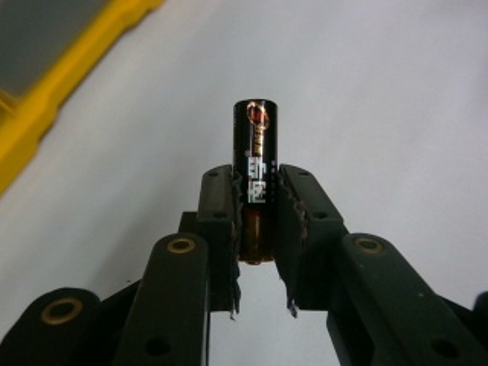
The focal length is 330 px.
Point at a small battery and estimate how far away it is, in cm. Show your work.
Position in the image: (253, 110)
Endpoints: (255, 99), (255, 263)
Size in the image = 263 - 99 = 164 px
Physical size ≈ 4.4 cm
Distance = focal length · physical size / size in the image = 330 · 4.4 / 164 = 8.9 cm
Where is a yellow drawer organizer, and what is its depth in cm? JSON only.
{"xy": [0, 55], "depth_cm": 17.6}
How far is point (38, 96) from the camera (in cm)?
20.8
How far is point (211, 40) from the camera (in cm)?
25.3
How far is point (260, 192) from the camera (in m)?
0.090
